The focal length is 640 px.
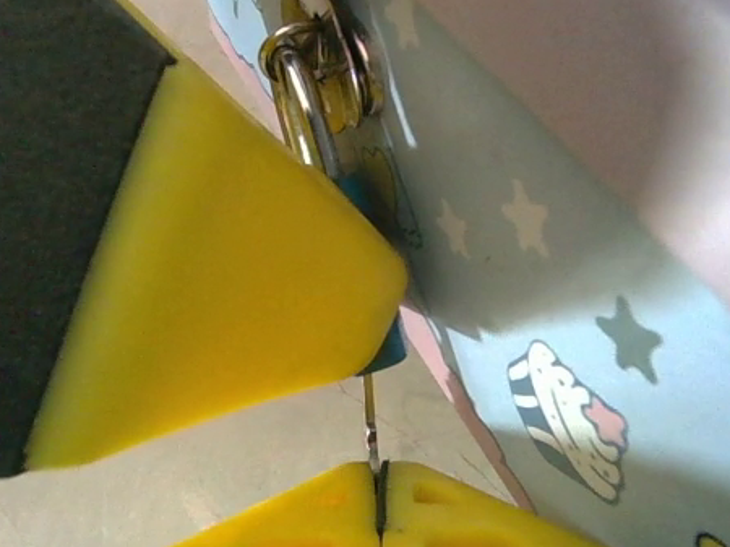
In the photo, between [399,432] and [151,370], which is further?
[399,432]

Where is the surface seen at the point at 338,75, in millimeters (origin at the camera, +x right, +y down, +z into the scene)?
(-3, -26, 83)

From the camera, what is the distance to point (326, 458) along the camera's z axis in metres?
0.17

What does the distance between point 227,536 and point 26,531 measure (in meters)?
0.17

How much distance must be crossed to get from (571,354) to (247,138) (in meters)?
0.04

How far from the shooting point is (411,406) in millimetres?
169

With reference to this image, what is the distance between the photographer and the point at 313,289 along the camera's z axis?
0.06m

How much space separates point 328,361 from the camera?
0.236 ft

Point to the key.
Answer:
[370, 421]

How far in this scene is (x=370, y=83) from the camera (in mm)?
78

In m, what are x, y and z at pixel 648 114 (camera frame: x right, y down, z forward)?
(0.018, -0.010, 0.040)

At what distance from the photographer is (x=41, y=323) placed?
1.94 inches

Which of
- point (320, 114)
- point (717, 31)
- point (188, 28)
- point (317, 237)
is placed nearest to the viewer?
point (717, 31)

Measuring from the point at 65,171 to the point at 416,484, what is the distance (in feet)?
0.19

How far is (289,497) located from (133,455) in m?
0.13

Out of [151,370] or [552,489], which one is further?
[552,489]

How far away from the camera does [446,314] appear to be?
0.09 meters

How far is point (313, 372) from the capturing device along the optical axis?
7.1cm
